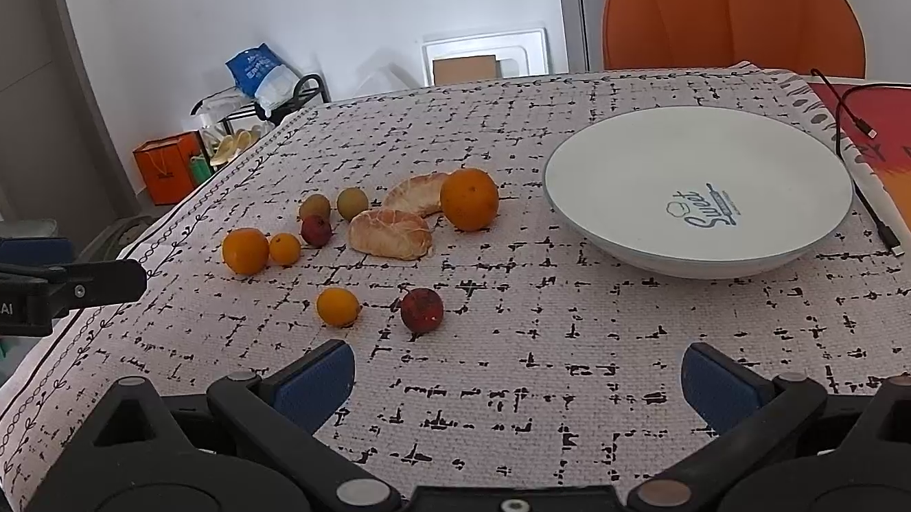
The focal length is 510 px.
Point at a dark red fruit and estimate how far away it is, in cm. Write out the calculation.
Pixel: (422, 310)
Edge pixels: (412, 290), (432, 331)
Size in the image = √((432 - 412)² + (331 - 290)²) = 46 px
Real size ≈ 2.5 cm
Depth = focal length · real size / size in the image = 510 · 2.5 / 46 = 27.7 cm
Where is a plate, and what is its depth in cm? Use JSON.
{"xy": [611, 154], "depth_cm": 37.5}
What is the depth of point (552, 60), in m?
1.778
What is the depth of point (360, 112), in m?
0.623
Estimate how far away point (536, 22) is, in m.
1.717
